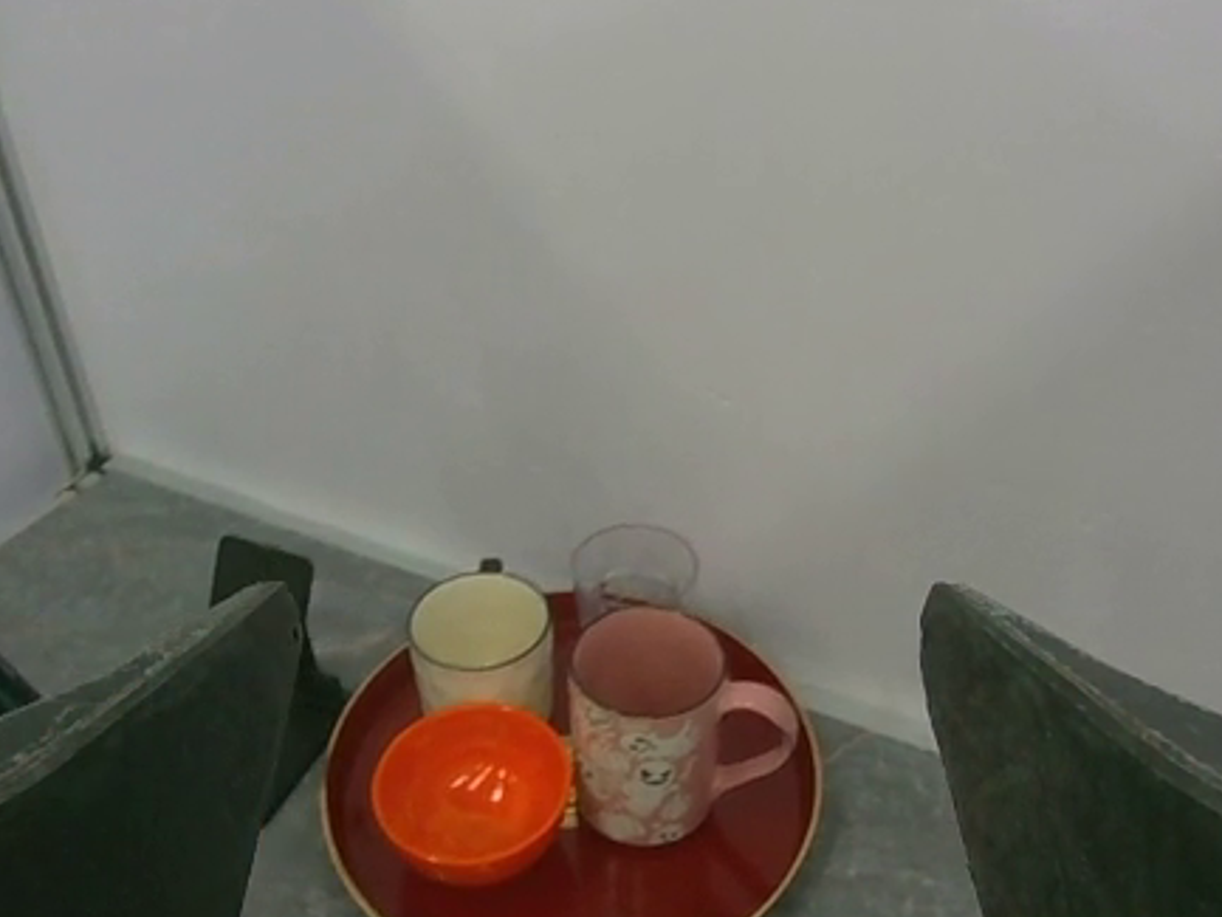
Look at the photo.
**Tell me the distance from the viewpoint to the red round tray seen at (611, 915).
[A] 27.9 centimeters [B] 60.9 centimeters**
B

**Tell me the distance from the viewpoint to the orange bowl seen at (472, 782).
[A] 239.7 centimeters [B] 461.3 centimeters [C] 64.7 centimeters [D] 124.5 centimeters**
C

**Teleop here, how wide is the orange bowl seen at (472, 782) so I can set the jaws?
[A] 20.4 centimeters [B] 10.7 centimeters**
B

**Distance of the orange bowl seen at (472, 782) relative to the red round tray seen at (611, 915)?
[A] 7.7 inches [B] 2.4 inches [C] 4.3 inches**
C

